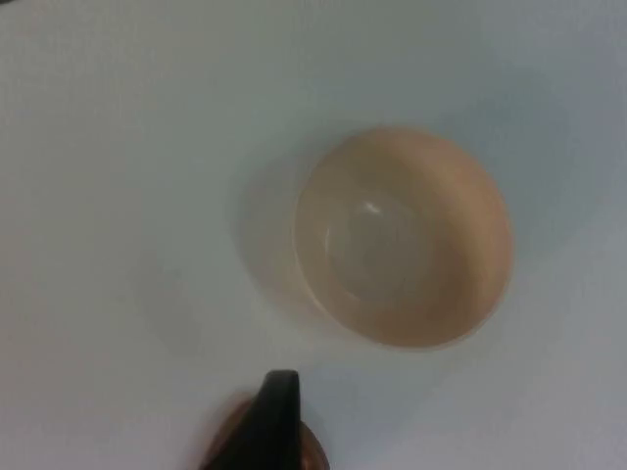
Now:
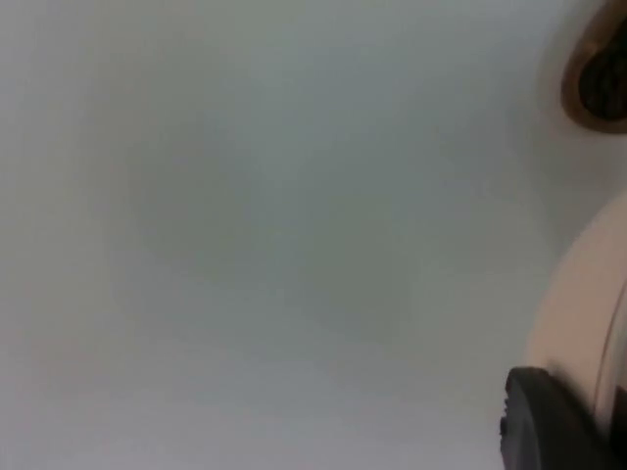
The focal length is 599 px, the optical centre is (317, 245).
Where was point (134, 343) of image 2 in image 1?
out of view
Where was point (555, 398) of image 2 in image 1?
on the gripper
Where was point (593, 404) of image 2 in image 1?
on the gripper
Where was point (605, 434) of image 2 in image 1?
on the gripper
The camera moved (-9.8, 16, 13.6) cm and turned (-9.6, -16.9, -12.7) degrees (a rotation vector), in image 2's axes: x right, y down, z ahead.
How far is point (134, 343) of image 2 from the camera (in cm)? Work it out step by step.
Same point in image 1: out of view, so can't triangulate
Estimated depth ~ 26.6 cm
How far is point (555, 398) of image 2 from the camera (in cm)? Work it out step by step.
Same point in image 1: it moves with the camera, so can't triangulate
Estimated depth ~ 10.2 cm
